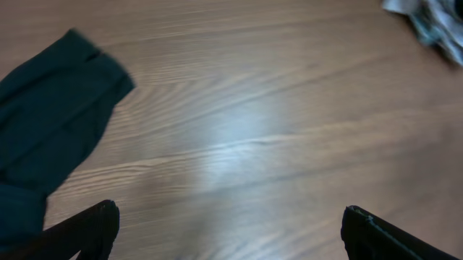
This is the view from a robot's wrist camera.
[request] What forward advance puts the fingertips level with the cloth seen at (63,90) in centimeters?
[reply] 28.6 centimeters
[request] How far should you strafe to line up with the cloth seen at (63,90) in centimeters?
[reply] left by 26.6 centimeters
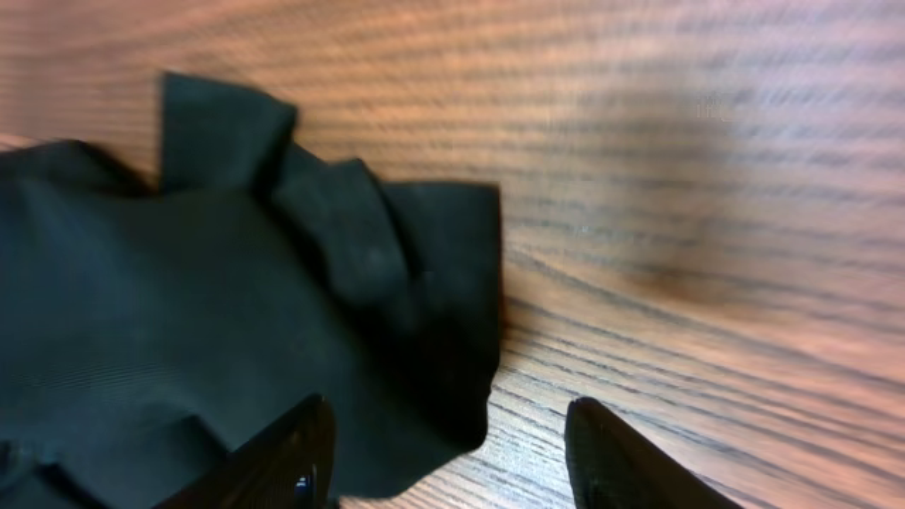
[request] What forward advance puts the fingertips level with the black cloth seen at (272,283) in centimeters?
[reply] 5.0 centimeters
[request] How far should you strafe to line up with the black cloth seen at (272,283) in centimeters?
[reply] left by 5.3 centimeters
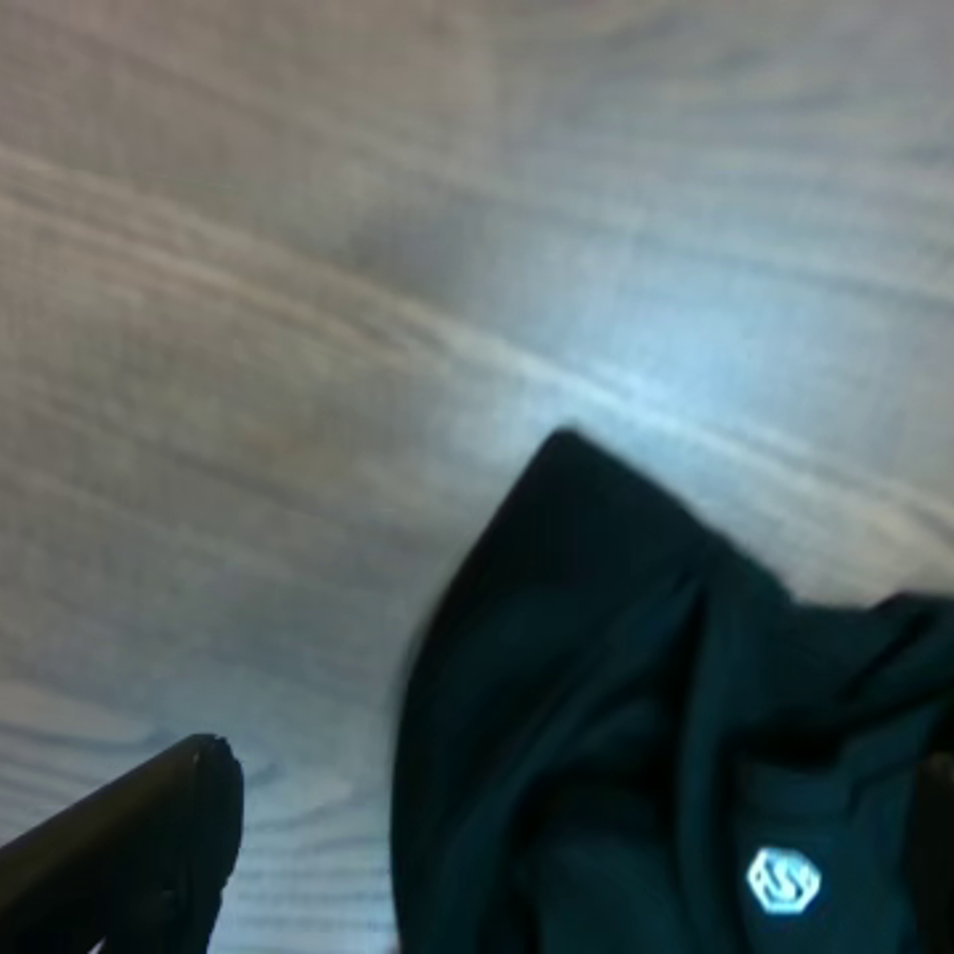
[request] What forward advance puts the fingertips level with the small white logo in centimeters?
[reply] 10.3 centimeters
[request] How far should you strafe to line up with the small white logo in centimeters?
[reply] right by 5.9 centimeters
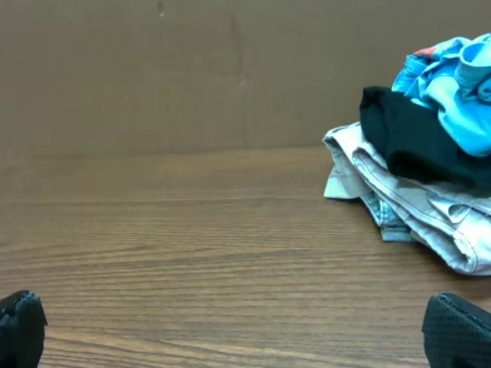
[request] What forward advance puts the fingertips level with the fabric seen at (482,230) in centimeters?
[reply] 19.0 centimeters
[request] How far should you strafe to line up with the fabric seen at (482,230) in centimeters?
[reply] right by 19.0 centimeters
